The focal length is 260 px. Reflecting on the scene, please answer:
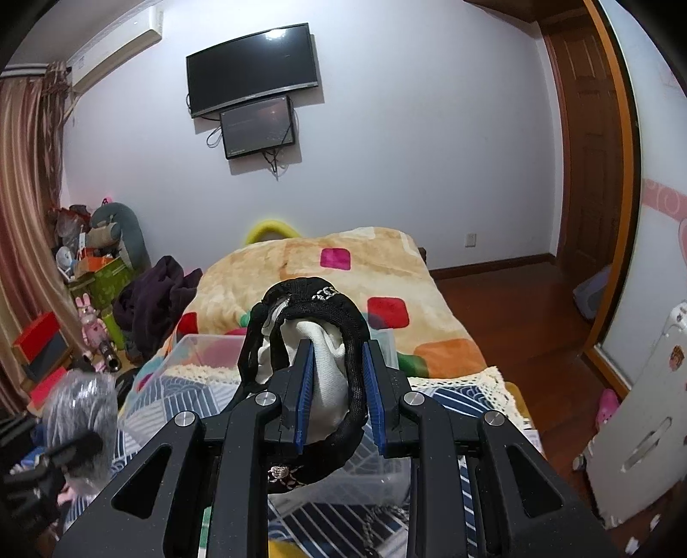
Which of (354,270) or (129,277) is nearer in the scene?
(354,270)

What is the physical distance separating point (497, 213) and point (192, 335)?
1.830 meters

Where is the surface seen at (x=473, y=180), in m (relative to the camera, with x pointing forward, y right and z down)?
(1.399, 0.854, -0.654)

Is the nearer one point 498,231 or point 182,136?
point 182,136

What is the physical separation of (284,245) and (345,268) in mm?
218

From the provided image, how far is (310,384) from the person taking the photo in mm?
93

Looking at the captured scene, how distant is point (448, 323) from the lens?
47.7 cm

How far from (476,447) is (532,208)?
81.57 inches

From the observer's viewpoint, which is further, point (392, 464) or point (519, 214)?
point (519, 214)

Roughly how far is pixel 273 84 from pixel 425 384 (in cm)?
144.7

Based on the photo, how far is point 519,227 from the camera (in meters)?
1.557

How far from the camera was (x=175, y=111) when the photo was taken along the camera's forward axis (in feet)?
3.594

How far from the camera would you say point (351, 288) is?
616 millimetres

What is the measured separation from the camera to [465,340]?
0.431m

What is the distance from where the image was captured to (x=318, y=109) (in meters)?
1.191

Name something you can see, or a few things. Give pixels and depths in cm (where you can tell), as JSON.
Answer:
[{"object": "dark garment", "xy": [159, 296], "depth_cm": 64.2}, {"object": "wooden door", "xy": [588, 142]}, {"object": "striped cover", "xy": [180, 404]}, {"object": "colourful patched blanket", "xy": [344, 266], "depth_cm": 70.7}, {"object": "black-and-white garment", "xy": [318, 344], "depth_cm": 11.4}, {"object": "clear plastic bin", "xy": [206, 348]}]

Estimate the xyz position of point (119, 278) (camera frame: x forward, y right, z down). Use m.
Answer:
(1.226, -1.326, -0.043)

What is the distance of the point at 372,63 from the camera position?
106.5 cm
